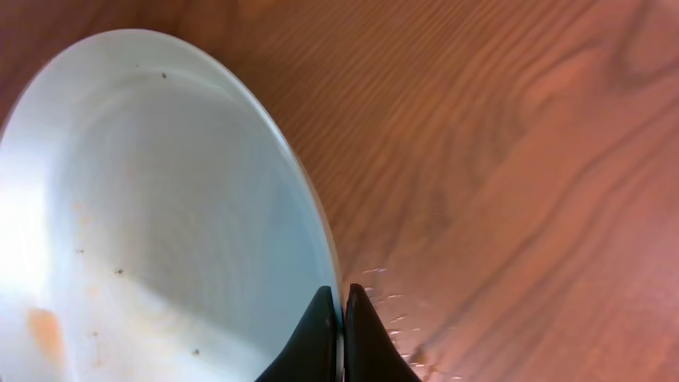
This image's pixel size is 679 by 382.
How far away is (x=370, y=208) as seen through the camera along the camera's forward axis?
20.6 centimetres

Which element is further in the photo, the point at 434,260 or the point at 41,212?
the point at 434,260

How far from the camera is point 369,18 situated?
0.224 metres

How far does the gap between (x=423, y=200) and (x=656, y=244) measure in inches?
6.80

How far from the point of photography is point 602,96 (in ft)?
0.818

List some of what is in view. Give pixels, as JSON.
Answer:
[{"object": "mint plate", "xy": [160, 213]}]

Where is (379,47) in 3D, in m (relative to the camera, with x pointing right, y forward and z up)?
(0.028, 0.223, 0.092)

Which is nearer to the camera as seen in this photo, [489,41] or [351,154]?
[351,154]

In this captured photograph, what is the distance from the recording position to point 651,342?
226 millimetres

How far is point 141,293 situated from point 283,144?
0.326 ft

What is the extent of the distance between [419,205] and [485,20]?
0.468 ft

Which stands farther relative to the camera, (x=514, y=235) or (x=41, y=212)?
(x=514, y=235)

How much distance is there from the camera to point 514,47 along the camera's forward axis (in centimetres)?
24.2

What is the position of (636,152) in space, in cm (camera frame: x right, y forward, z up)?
(21.6, 24.6, 2.7)

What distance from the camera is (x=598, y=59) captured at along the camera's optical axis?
9.99 inches

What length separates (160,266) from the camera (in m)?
0.142

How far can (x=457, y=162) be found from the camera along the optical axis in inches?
8.70

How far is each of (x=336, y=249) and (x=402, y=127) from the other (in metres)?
0.087
